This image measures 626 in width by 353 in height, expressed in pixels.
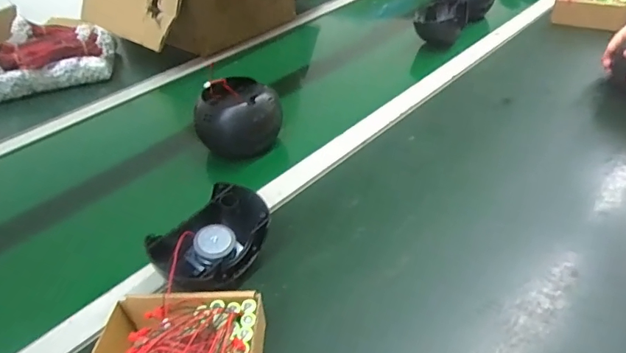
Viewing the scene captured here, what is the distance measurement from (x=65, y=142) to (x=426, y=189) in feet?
2.114

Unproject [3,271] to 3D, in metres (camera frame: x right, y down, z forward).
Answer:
(-0.422, 0.129, 0.605)

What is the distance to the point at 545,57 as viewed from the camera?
845 millimetres

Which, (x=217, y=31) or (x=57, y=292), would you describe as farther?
(x=217, y=31)

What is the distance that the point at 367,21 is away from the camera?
4.419 feet

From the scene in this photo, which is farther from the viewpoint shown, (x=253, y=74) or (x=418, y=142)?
(x=253, y=74)

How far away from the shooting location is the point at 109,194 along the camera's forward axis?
689mm

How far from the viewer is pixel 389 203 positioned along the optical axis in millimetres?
579

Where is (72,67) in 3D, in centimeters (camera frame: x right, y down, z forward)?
(-48.1, -21.8, 88.4)

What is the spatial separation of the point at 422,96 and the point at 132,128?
0.598 meters

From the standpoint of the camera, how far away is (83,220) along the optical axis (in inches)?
26.47

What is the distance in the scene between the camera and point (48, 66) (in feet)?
2.912

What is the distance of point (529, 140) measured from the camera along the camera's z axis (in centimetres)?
69.3

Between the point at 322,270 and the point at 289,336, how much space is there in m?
0.081

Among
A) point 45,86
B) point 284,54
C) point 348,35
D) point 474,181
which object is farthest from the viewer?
point 348,35

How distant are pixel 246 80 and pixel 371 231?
0.330m

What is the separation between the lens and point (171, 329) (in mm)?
370

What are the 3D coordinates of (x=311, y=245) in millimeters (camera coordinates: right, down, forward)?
(-1, 82, 532)

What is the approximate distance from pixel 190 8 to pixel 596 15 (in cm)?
83.1

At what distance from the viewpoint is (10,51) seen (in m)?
0.929

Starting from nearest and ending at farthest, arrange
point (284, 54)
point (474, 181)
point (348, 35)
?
point (474, 181), point (284, 54), point (348, 35)

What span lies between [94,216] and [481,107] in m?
0.643

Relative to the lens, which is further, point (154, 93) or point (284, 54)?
point (284, 54)
